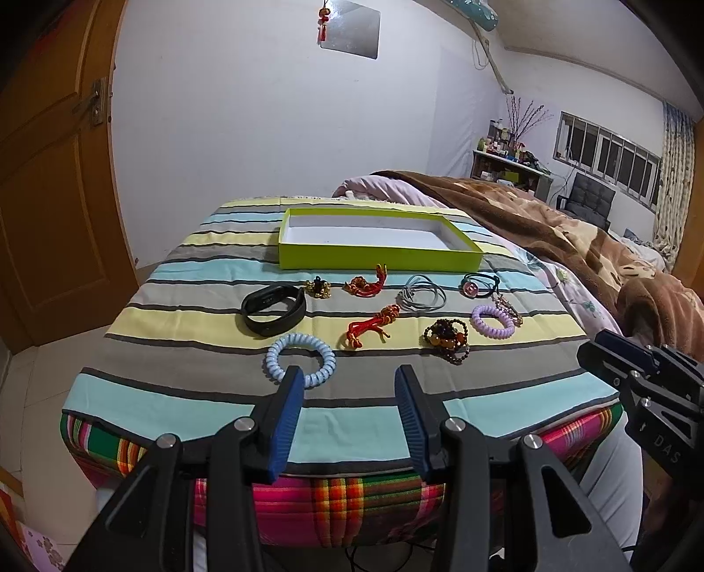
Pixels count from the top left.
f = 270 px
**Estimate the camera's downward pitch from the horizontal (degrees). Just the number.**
33

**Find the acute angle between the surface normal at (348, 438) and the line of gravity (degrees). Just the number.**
0

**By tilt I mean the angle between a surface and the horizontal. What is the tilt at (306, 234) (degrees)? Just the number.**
1

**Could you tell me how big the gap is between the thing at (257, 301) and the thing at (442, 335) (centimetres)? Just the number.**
11.3

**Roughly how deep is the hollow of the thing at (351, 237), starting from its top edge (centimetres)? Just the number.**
3.1

